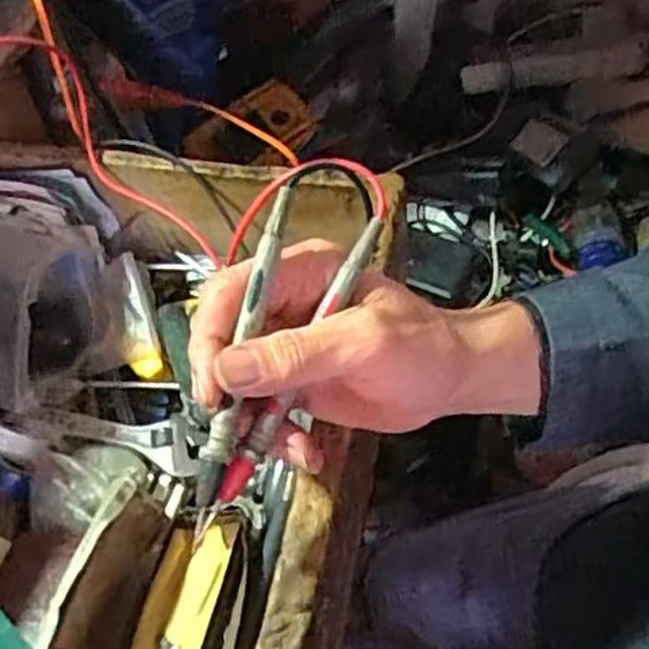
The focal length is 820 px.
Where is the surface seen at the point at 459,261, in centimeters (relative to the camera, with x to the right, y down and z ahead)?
(12.6, -6.0, 77.0)

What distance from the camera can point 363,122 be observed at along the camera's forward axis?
3.003ft

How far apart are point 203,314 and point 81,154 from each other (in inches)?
9.85

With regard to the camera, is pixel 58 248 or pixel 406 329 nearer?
pixel 406 329

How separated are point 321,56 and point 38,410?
0.600 meters

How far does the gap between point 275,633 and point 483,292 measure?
49.5 cm

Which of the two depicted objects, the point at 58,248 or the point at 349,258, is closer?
the point at 349,258

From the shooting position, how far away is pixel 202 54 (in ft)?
3.061

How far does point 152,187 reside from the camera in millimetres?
527

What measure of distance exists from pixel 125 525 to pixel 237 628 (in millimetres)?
83

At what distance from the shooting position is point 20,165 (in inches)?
20.83

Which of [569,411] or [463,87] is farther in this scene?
[463,87]

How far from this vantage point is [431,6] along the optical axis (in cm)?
86.7

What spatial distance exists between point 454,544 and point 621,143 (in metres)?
0.398

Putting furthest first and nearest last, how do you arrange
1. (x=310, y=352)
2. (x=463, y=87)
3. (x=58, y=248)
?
(x=463, y=87) > (x=58, y=248) > (x=310, y=352)

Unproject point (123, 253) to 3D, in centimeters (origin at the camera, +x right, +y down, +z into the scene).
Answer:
(-13.2, -4.7, 53.3)

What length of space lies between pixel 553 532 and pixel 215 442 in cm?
32.6

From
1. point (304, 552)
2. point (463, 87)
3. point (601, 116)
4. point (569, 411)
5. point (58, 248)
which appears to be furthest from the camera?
point (463, 87)

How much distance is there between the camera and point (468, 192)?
0.767 meters

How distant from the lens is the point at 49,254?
0.508m

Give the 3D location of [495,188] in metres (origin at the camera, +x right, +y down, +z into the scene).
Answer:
(0.160, -0.128, 0.765)

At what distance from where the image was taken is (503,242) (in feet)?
2.599

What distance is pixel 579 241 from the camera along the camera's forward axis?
759mm
